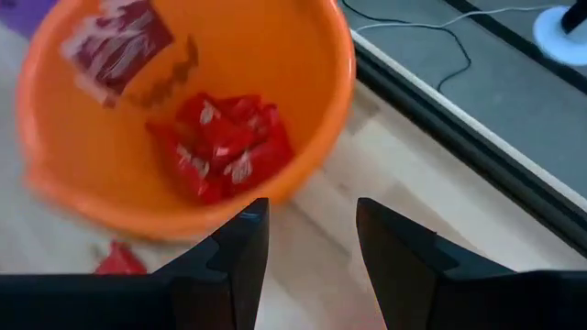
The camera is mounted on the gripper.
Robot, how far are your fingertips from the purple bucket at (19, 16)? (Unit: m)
The purple bucket at (19, 16) is 0.306 m away.

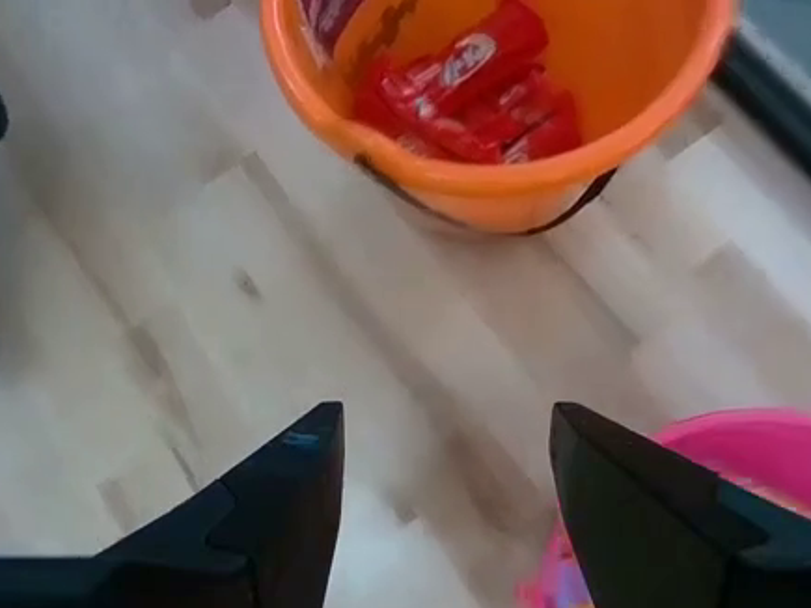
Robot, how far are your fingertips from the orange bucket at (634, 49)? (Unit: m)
The orange bucket at (634, 49) is 0.219 m away.

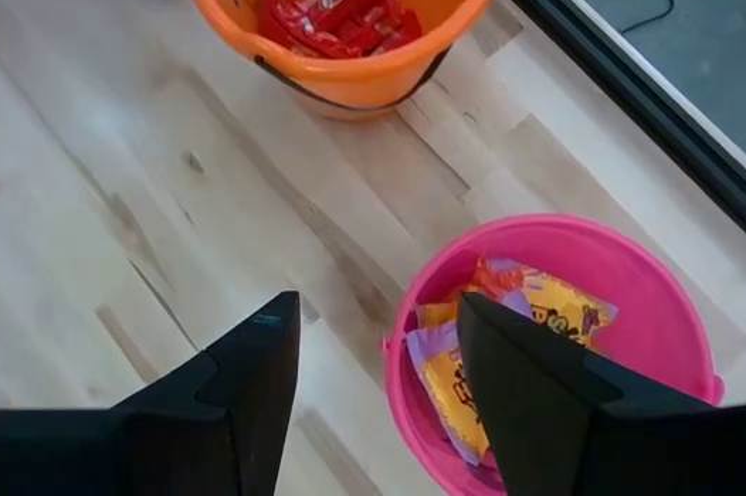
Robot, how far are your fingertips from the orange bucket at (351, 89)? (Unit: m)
The orange bucket at (351, 89) is 0.155 m away.

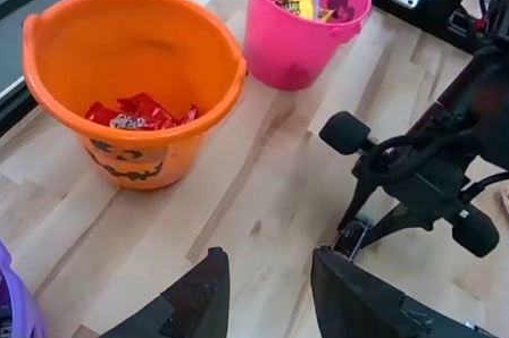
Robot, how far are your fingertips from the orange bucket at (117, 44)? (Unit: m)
The orange bucket at (117, 44) is 0.317 m away.

